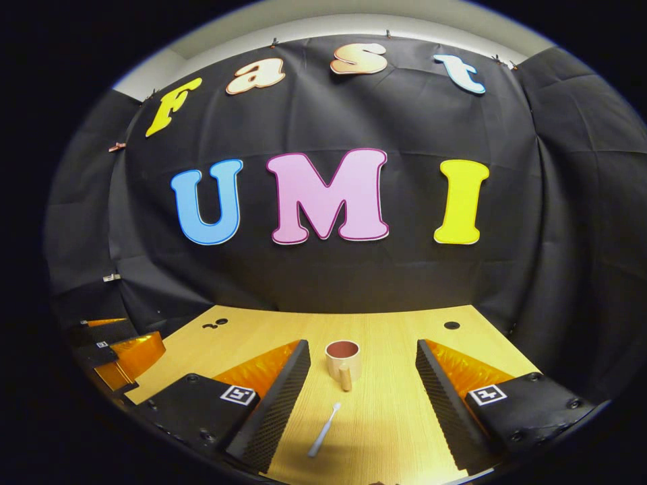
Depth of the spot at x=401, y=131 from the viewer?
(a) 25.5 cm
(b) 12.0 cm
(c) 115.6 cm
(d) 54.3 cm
d
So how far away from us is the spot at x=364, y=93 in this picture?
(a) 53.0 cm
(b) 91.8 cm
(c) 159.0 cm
a
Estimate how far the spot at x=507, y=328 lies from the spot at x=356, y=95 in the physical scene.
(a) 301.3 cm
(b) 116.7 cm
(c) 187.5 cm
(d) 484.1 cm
b
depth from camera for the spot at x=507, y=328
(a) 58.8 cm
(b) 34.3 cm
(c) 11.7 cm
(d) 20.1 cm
a
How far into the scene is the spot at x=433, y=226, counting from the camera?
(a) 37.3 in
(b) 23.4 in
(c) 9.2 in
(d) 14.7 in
b
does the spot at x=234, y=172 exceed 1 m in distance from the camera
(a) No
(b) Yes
a
